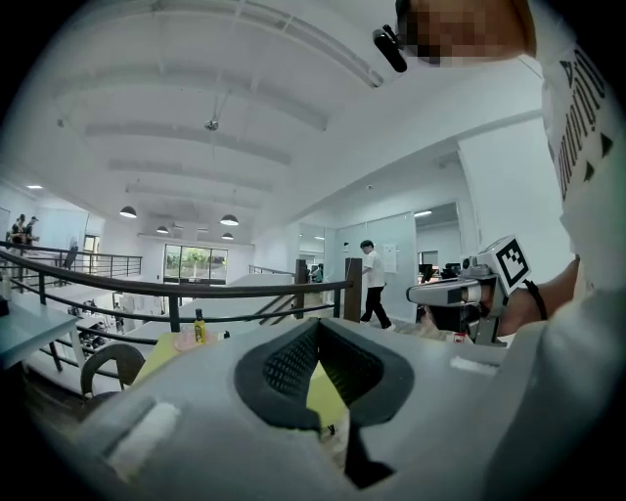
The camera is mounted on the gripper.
Query: Depth comparison between the point at (381, 170) and the point at (396, 152): which is farther?
Result: the point at (381, 170)
Query: What is the distance between the camera and the point at (398, 223)?
Result: ~3.16 meters
Query: Which of these two is further from the camera: the point at (431, 186), the point at (242, 256)?
Result: the point at (242, 256)
Query: What's the depth to the point at (295, 141)?
Result: ~2.88 meters
Query: distance camera the point at (309, 187)
Result: ~2.51 meters
Query: Taking depth into account, what's the distance between the point at (295, 141) and the point at (431, 186)?
Result: ~3.08 meters
